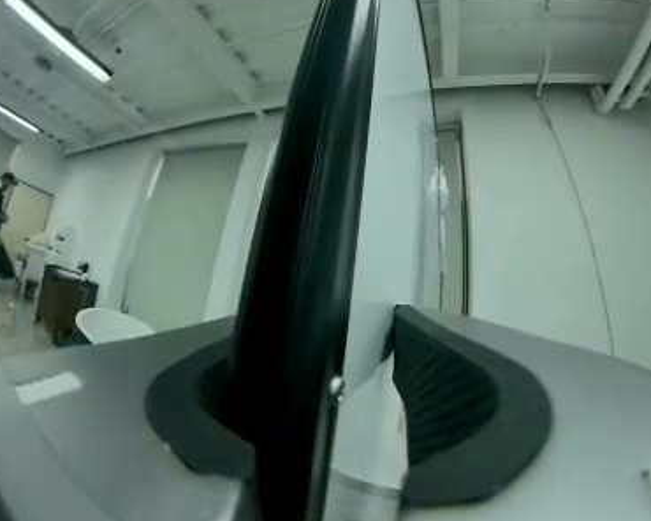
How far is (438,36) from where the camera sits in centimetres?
109.2

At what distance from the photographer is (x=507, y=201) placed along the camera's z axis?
4.114 ft

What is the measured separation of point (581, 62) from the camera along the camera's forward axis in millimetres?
905

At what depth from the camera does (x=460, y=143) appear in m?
1.510

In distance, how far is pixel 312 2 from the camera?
101.7cm

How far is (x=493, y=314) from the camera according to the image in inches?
49.10

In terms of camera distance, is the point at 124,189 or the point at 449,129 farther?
the point at 124,189

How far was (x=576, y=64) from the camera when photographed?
923 mm

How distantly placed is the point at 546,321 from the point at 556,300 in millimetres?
119

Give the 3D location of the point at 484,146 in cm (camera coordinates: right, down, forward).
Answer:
(97.1, -64.2, 132.7)

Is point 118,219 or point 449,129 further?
point 118,219

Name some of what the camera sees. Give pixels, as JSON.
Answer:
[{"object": "black-framed whiteboard", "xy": [328, 176]}]

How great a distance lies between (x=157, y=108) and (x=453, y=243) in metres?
3.100

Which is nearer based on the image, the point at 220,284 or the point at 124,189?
the point at 220,284

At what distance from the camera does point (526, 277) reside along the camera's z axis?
1182 mm

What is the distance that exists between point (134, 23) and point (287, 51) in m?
1.203

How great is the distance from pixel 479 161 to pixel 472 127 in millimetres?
250

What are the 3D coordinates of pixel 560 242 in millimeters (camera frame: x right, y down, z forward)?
(1224, -18, 1112)
